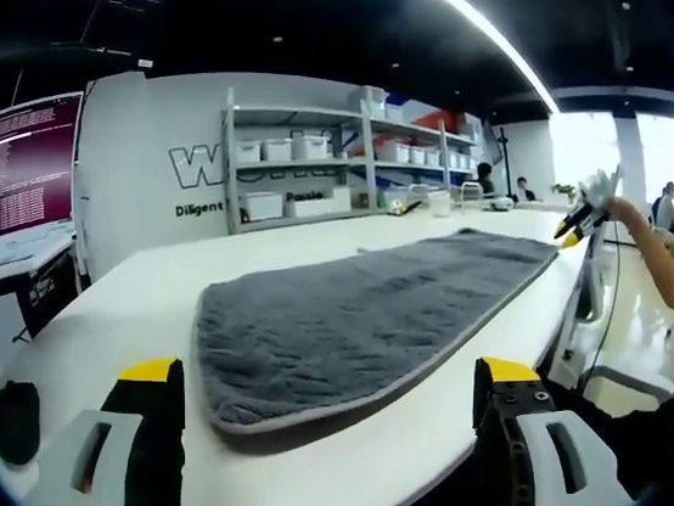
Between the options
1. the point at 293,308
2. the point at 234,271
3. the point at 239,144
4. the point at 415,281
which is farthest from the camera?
the point at 239,144

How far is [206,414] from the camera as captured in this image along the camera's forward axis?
0.131m

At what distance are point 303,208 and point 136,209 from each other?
1.798 meters

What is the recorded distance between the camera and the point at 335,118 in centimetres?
271.1

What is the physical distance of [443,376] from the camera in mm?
163

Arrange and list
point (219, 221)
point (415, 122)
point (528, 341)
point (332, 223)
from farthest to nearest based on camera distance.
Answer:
point (415, 122)
point (219, 221)
point (332, 223)
point (528, 341)

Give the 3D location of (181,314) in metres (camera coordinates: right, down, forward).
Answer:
(-0.204, 0.082, 0.291)

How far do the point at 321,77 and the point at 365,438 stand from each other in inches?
147.10

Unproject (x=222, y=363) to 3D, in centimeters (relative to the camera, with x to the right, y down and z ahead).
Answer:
(-9.3, 9.0, 18.2)

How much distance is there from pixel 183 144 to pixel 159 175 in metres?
0.421

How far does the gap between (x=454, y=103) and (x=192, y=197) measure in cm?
475.0

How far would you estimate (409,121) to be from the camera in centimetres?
391.4

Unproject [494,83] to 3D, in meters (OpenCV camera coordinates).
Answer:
(2.699, -2.831, 3.047)

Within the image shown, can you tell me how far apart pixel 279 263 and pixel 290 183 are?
2.611m

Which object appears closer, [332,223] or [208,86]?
[332,223]

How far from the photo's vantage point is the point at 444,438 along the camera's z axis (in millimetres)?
108

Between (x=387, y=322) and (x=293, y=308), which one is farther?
(x=293, y=308)

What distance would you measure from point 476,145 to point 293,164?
12.606 feet

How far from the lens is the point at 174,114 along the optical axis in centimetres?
210.0

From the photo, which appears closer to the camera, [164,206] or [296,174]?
[164,206]

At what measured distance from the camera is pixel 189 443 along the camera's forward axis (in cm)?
10.4

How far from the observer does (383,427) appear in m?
0.125

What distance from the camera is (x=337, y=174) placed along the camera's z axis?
10.764 feet
